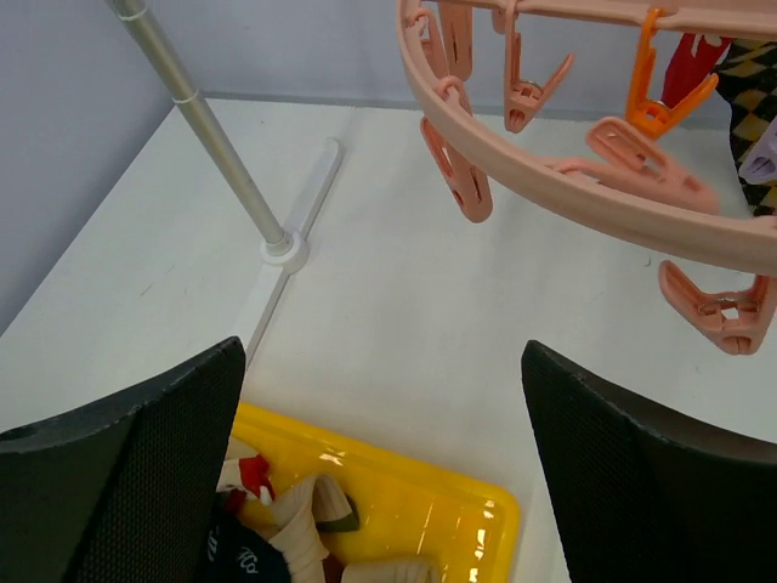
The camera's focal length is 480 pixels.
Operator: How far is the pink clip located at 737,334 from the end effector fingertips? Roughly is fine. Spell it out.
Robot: Twelve centimetres.
